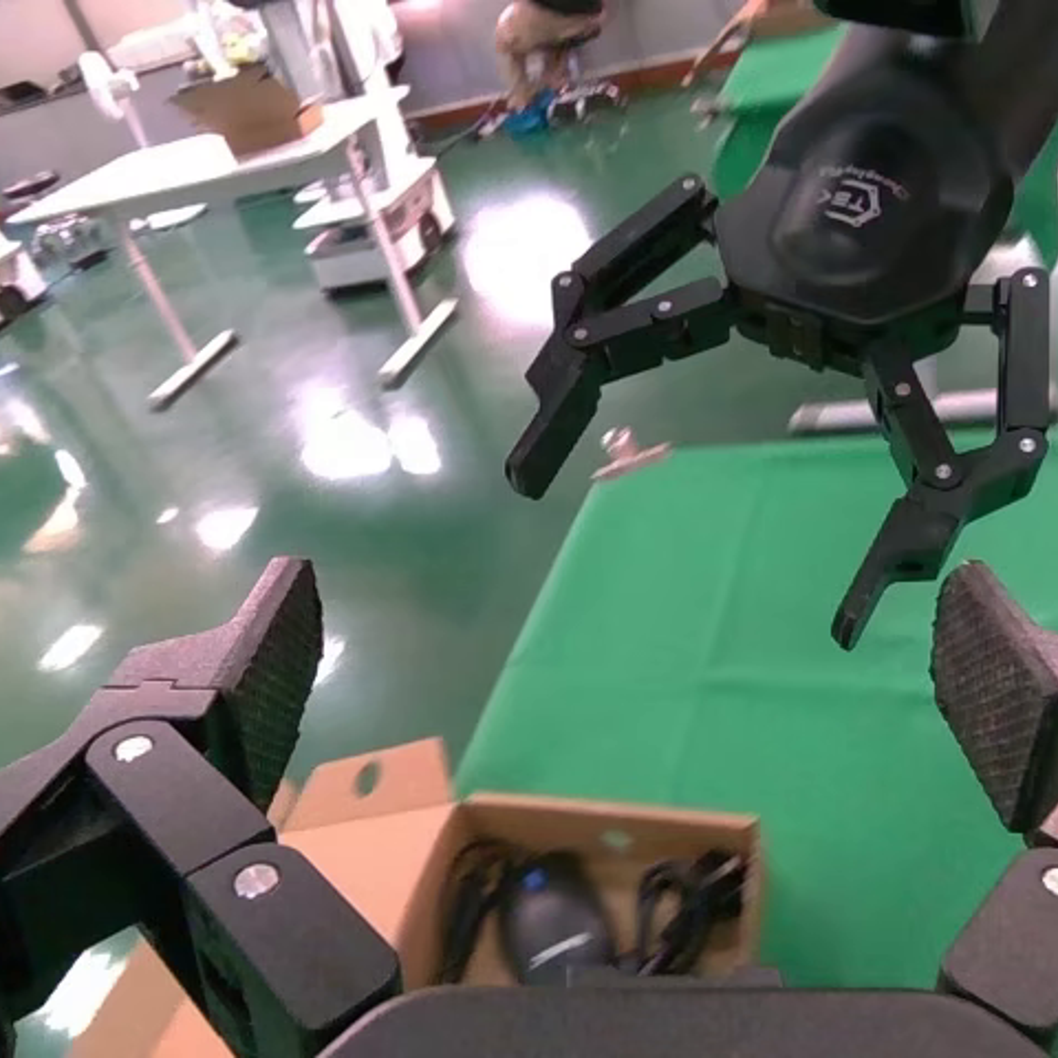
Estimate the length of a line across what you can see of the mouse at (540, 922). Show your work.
True size ~ 5.6 cm
Edges: (502, 937), (599, 901)
Size in pixels = sqrt((599 - 502)**2 + (937 - 901)**2) = 103 px
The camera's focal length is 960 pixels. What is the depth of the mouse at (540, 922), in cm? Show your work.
Depth = focal length * true size / size in pixels = 960 * 5.6 / 103 = 52.2 cm
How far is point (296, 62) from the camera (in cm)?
318.8
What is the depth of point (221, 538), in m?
2.459
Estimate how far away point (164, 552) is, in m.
2.481
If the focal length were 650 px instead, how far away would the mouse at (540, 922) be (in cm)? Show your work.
Depth = focal length * true size / size in pixels = 650 * 5.6 / 103 = 35.3 cm
